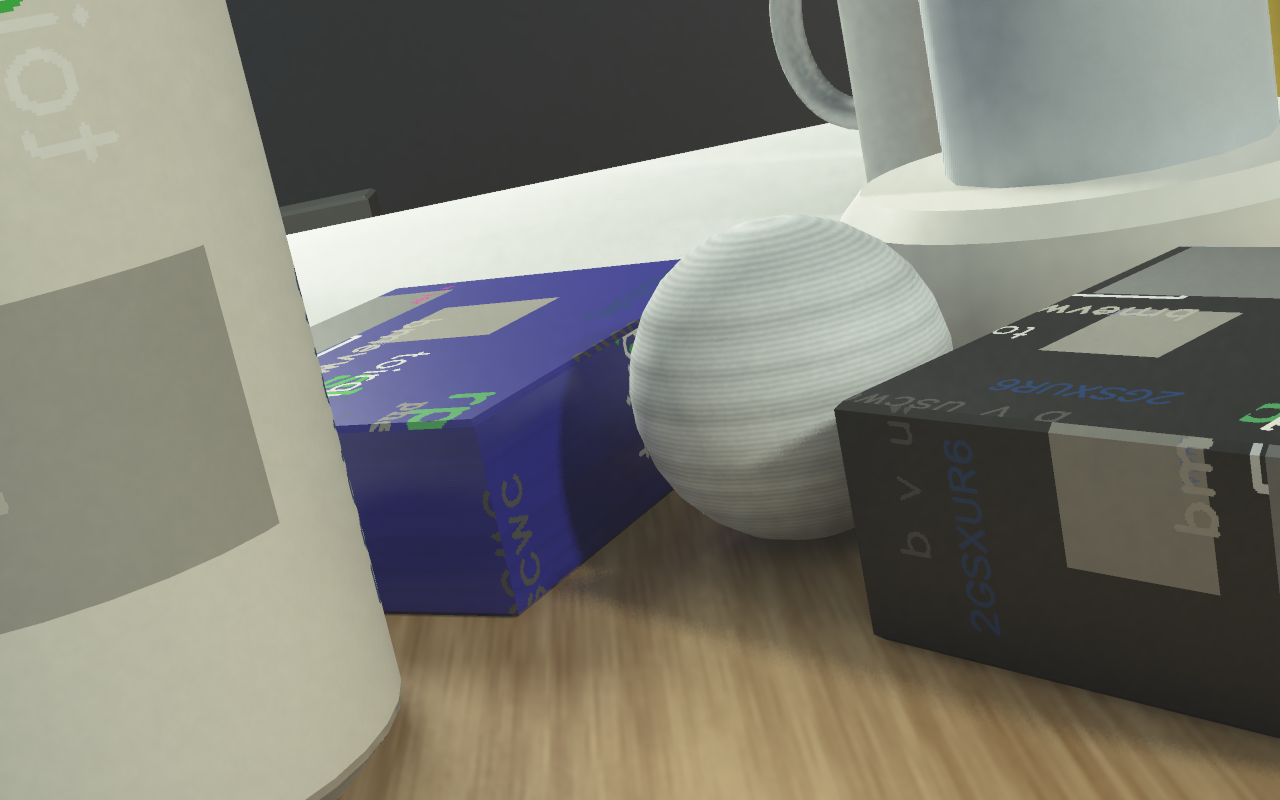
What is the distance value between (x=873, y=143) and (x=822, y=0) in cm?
333.1

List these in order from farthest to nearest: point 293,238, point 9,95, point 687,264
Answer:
point 293,238 → point 687,264 → point 9,95

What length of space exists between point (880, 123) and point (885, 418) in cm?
28.4

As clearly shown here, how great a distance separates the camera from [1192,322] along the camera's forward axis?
178mm

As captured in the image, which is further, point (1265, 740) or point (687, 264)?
point (687, 264)

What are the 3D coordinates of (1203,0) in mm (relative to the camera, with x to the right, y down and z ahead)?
(79, -56, 229)

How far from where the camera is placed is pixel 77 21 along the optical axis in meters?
0.142

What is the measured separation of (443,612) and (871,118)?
26.7cm

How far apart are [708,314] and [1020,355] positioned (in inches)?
1.56

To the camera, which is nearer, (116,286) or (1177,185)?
(116,286)

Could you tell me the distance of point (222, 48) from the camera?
16.1 cm

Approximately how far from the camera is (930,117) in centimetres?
42.7

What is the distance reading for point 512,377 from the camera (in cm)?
22.3

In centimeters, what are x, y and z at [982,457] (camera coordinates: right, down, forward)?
(3.4, 0.6, 16.2)

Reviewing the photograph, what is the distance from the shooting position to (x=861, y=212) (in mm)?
255

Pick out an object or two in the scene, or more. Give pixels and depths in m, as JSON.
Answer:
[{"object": "ball", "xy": [773, 367], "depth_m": 0.195}]

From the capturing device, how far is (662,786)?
0.528 feet

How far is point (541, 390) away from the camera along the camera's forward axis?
218 millimetres
